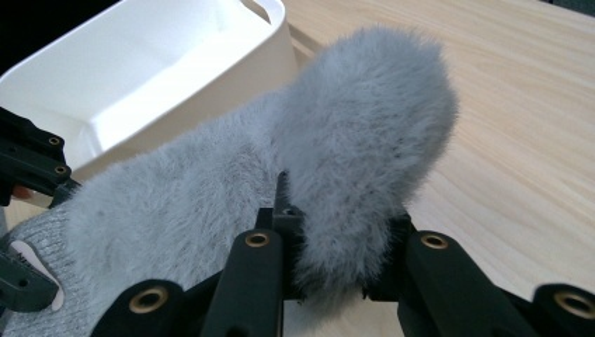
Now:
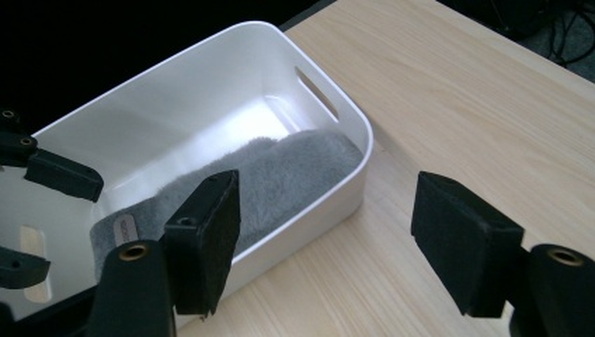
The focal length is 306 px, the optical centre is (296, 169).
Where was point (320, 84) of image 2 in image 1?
out of view
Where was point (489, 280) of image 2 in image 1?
on the gripper
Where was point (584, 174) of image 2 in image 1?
[477, 48]
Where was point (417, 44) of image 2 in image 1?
out of view
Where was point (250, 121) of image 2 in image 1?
[210, 55]
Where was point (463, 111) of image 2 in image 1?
[384, 20]
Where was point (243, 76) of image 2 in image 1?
[199, 14]
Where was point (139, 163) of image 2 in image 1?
[117, 97]
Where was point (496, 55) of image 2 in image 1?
out of view
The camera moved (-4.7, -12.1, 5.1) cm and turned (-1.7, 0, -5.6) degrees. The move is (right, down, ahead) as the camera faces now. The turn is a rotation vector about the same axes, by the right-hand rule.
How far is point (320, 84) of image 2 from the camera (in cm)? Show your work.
Same point in image 1: out of view, so can't triangulate
Depth ≈ 25.3 cm
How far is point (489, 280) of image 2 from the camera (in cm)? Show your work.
Same point in image 1: it moves with the camera, so can't triangulate
Depth ≈ 6.9 cm
